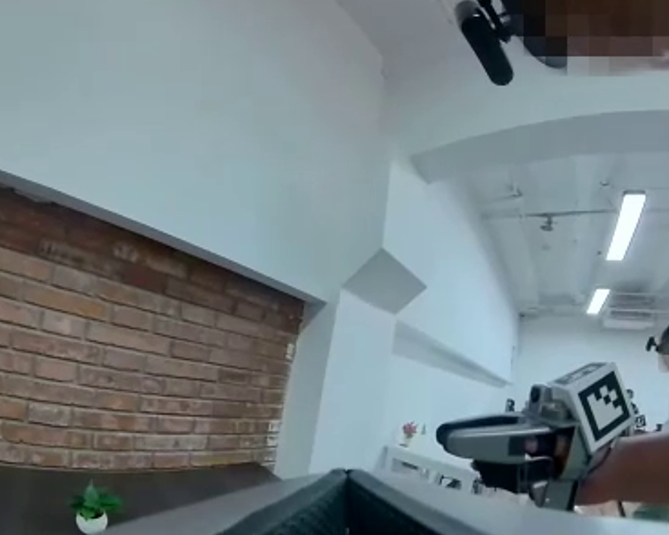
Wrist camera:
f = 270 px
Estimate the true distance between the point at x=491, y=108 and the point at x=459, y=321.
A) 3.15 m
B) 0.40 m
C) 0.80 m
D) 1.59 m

D

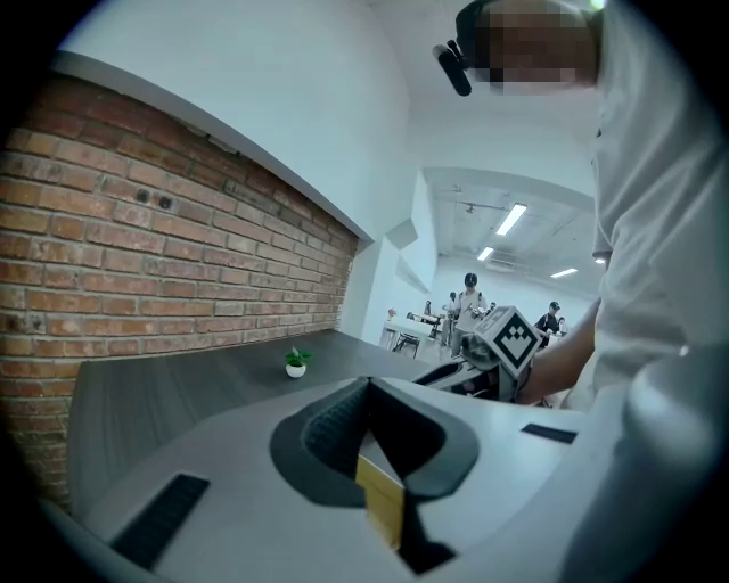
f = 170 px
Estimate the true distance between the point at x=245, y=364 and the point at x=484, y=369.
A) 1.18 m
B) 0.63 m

B

